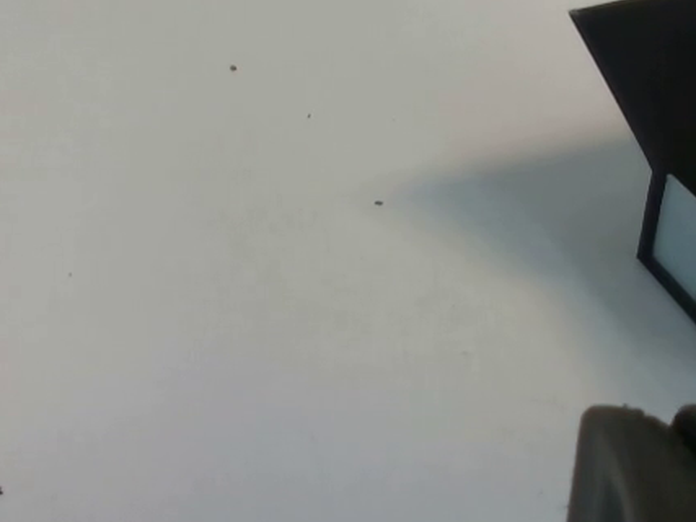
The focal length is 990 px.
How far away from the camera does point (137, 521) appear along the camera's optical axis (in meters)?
0.25

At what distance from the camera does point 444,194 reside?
35.1cm

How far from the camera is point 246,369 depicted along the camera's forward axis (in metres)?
0.29

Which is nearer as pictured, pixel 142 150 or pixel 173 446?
pixel 173 446

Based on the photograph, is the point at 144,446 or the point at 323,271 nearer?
the point at 144,446

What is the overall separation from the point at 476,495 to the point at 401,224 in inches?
4.39

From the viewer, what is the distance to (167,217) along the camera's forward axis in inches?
13.64

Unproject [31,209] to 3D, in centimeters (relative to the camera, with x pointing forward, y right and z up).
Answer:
(35.3, -11.5, 1.9)

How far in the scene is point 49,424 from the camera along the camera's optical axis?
27.7 centimetres

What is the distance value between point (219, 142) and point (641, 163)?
15.4cm

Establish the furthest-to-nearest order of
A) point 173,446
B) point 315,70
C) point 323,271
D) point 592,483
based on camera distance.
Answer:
1. point 315,70
2. point 323,271
3. point 173,446
4. point 592,483

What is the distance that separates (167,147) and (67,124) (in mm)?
47

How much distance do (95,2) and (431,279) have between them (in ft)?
0.83

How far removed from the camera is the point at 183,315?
30.9 cm

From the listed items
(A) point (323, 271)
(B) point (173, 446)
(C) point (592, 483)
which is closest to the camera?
(C) point (592, 483)

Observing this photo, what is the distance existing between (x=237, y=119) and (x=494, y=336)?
150mm

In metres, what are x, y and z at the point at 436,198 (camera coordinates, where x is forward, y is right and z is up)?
(0.349, 0.031, 0.022)

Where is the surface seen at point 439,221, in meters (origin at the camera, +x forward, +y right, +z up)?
(0.340, 0.031, 0.014)

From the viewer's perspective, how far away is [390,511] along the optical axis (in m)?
0.25

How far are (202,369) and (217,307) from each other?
0.03 metres

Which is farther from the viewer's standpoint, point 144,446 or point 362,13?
point 362,13

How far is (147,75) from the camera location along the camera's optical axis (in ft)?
1.38

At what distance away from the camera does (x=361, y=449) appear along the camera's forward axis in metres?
0.27
